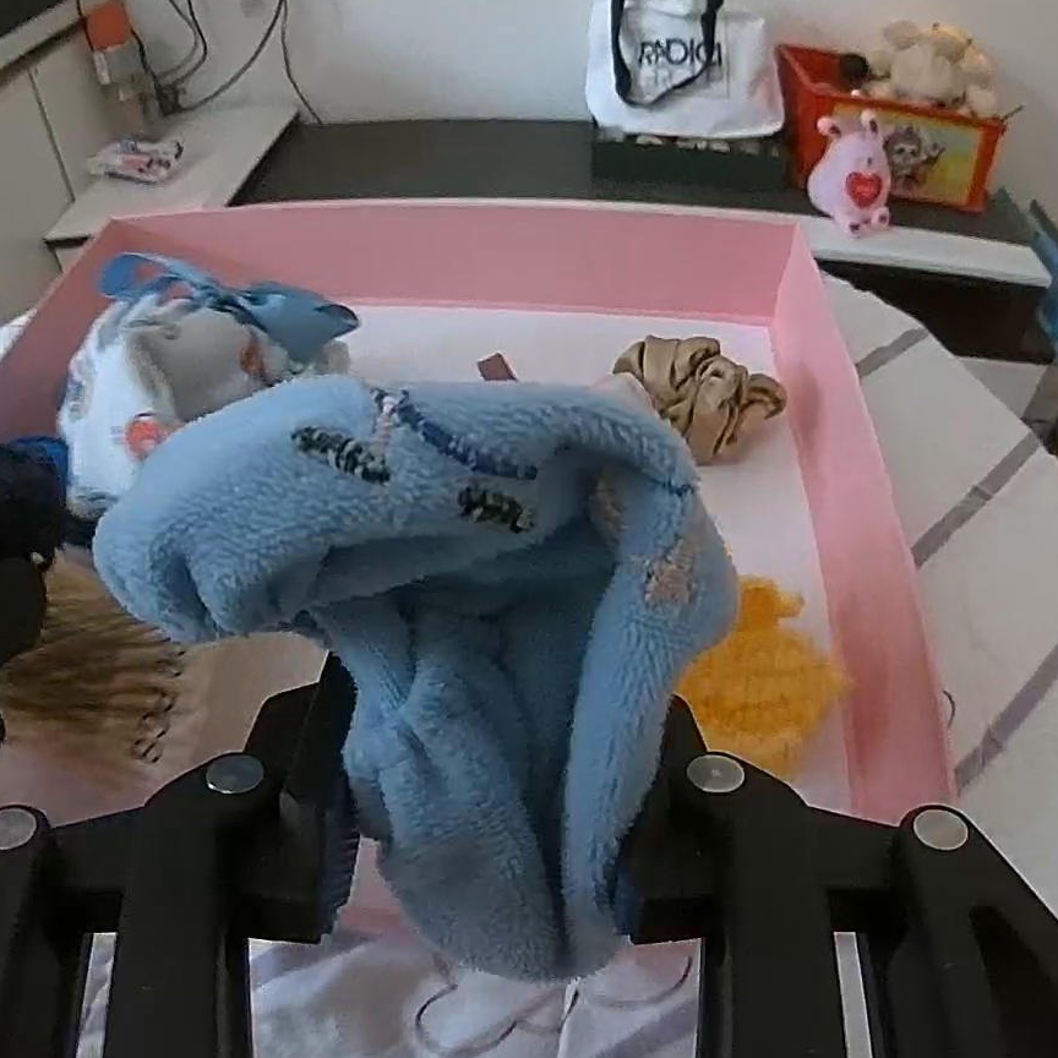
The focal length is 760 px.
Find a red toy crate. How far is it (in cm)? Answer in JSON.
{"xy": [895, 137], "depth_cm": 92.5}
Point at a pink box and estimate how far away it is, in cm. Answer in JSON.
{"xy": [859, 498], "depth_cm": 19.7}
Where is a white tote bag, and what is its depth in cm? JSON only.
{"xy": [675, 64], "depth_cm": 97.9}
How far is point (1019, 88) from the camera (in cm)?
99.1
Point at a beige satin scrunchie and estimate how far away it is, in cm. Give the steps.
Pixel: (705, 382)
Endpoints: (659, 337), (749, 435)
Size in pixels = sqrt((749 - 659)**2 + (435 - 337)**2) = 133 px
Actual size ~ 4.4 cm
Depth = focal length * actual size / size in pixels = 760 * 4.4 / 133 = 25.1 cm
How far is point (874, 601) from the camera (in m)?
0.178
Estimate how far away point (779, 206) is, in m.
0.984
